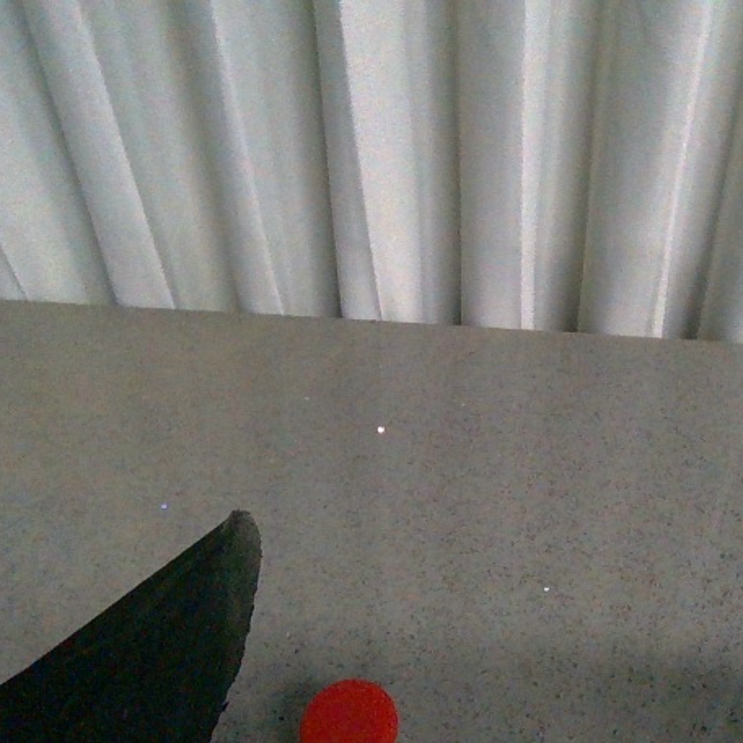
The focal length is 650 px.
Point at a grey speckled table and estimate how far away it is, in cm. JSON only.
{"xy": [589, 491], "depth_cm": 47.5}
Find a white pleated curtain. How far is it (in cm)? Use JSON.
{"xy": [460, 147], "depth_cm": 62.5}
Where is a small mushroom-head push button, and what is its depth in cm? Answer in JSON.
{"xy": [349, 727], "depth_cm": 24.4}
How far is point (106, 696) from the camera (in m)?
0.064
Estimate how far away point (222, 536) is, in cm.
9.0
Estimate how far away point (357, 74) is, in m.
0.559
